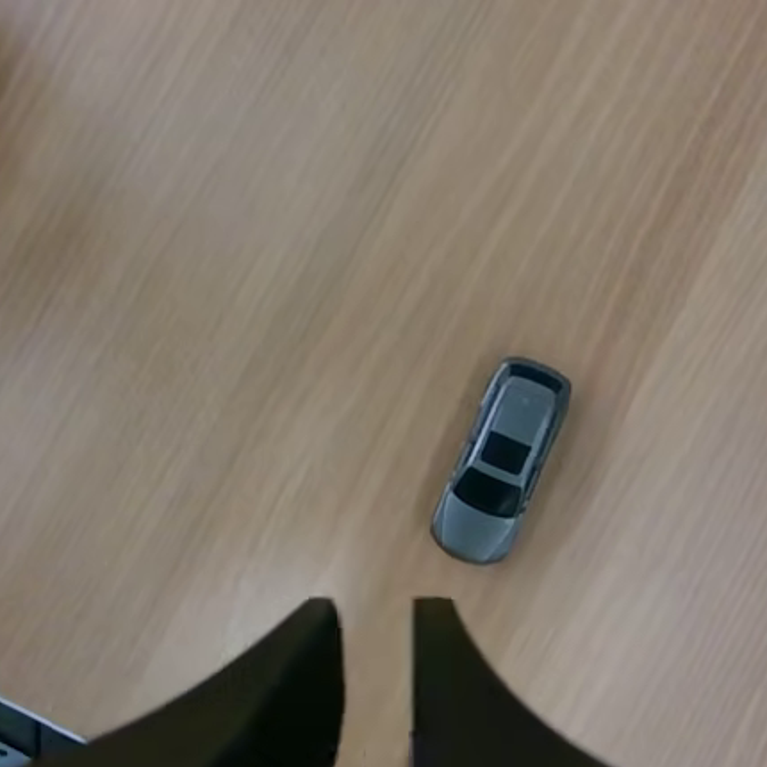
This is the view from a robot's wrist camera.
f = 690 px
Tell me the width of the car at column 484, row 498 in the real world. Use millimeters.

25 millimeters

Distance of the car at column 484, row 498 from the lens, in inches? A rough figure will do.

9 inches

